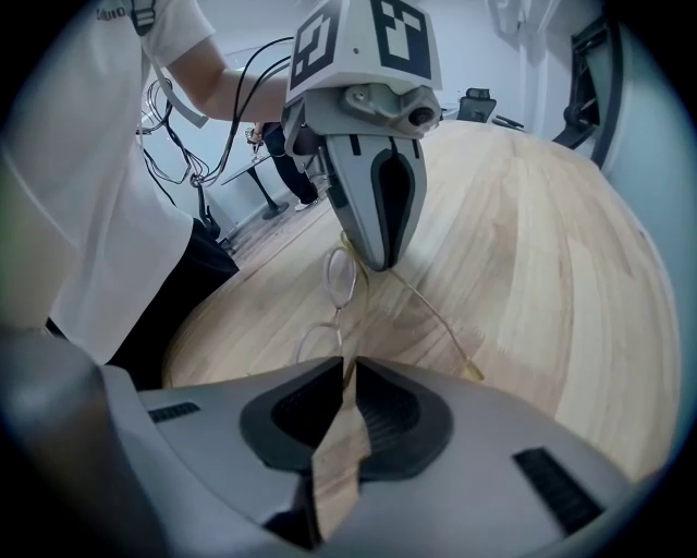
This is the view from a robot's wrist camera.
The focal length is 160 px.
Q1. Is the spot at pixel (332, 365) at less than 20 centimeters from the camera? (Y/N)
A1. Y

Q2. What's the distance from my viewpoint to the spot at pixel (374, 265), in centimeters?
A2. about 12.8 centimeters

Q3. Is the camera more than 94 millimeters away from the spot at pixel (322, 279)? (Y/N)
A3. Y

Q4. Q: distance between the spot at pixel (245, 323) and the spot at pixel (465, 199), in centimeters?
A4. about 32.6 centimeters

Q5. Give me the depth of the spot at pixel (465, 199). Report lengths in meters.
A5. about 0.189 meters

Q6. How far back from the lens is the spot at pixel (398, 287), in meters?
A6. about 0.144 meters

